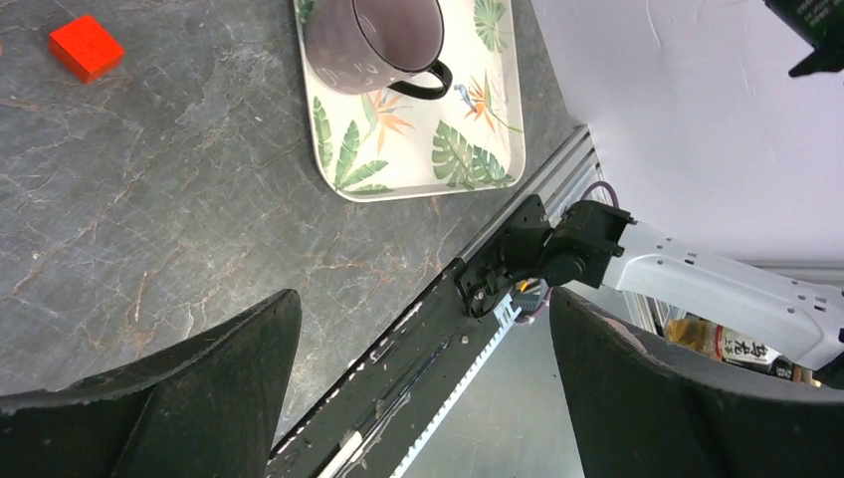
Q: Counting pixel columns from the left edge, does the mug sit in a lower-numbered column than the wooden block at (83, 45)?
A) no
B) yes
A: A
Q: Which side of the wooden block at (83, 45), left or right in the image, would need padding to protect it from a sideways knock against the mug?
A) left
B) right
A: B
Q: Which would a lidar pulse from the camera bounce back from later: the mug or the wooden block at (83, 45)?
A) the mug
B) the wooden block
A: A
